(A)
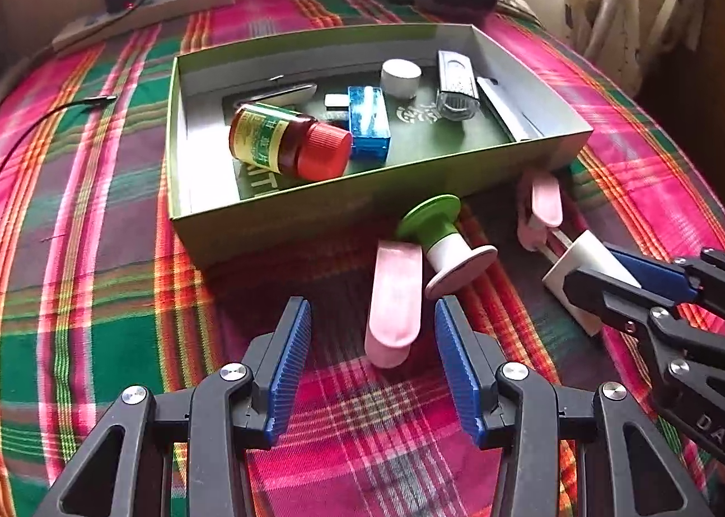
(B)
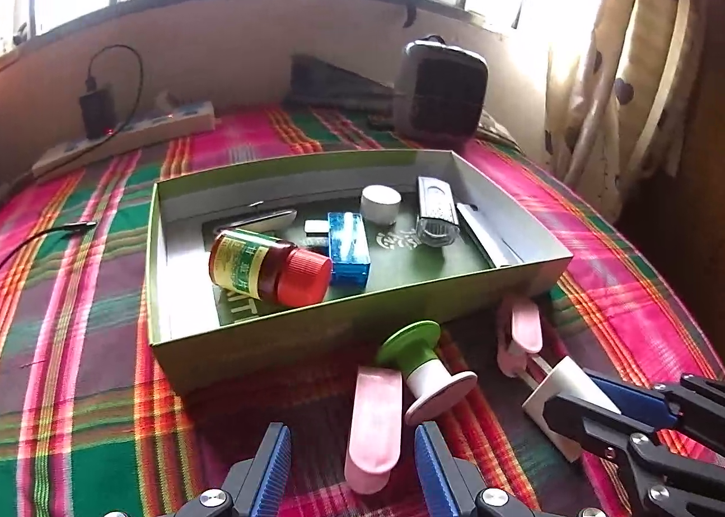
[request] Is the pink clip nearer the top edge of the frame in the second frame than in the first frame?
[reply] no
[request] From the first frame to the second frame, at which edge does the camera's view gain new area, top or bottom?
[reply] top
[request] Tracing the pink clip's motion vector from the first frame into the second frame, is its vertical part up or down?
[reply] down
